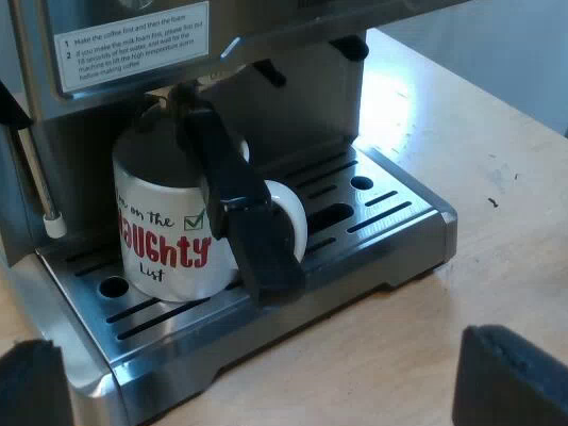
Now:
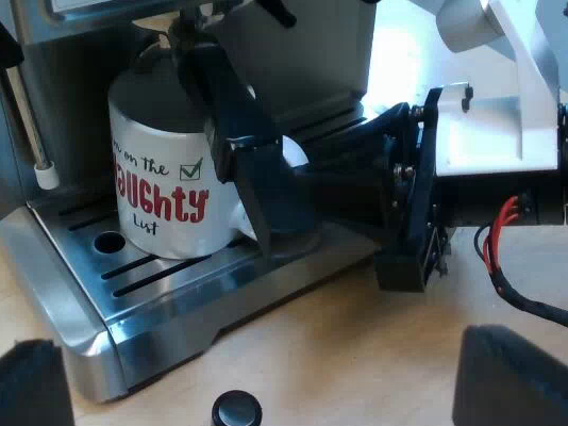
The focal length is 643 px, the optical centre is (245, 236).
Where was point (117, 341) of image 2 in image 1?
[121, 382]
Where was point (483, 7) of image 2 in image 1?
moved
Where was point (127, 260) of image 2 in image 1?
[130, 304]
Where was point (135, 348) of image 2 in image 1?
[139, 389]
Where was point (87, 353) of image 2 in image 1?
[93, 394]
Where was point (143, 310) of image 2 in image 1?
[146, 352]
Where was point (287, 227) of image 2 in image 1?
[275, 283]
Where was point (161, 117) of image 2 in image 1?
[161, 173]
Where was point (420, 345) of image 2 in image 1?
[411, 381]
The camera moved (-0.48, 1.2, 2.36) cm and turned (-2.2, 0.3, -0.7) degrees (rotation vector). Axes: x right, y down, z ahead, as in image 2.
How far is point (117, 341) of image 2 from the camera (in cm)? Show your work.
In image 1: (121, 382)
Lens distortion: small
Corrected for the turn = (121, 382) rotated by (2.2, -0.3, 0.7) degrees = (117, 355)
Parallax in y = 355 - 341 = 14 px
Pixels from centre = 355 - 236 = 119 px
Depth = (focal length × move down - pixels from centre × move ahead) / parallax = (643 × 1.2 - 119 × 2.36) / 14 = (771.6 - 280.84) / 14 = 490.76 / 14 = 35.1 cm
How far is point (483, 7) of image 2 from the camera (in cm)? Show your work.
In image 1: it moved, so can't triangulate
Depth ≈ 28.8 cm
